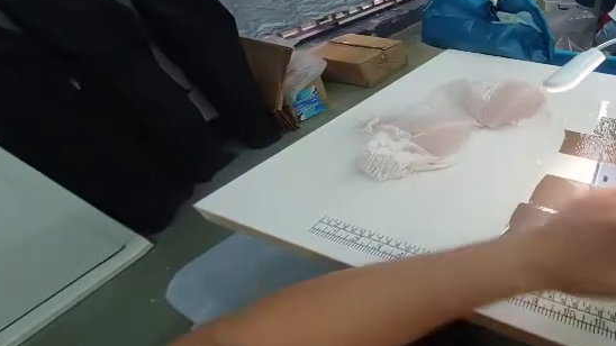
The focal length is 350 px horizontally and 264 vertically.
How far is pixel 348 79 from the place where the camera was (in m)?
1.942

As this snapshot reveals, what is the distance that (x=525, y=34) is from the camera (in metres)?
0.603

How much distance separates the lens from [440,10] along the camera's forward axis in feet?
2.222

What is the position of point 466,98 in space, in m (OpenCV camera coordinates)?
(0.200, -0.128, 0.499)

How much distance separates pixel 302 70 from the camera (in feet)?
5.698

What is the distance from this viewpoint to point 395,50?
202.6 cm

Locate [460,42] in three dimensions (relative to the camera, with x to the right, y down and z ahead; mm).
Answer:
(256, -331, 658)

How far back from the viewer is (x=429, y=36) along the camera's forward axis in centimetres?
70.0

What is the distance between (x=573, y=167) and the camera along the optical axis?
1.222ft

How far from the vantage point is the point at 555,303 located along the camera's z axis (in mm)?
289

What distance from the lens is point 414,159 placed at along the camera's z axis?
1.425ft
